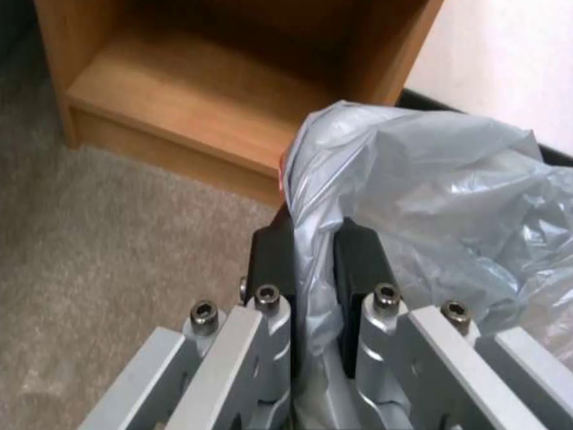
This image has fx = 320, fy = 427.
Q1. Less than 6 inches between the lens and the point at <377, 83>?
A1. nope

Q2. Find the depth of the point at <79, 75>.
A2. Approximately 16.2 inches.

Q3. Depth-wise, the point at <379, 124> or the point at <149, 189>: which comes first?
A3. The point at <379, 124> is the nearer one.

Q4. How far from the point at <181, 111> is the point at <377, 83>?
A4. They're about 10.2 inches apart.

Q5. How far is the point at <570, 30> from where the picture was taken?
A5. That's 24.2 inches.

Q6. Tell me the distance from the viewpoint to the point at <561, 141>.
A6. It's roughly 29.5 inches from the lens.

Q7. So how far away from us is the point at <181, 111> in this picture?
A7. I'd say 17.0 inches.

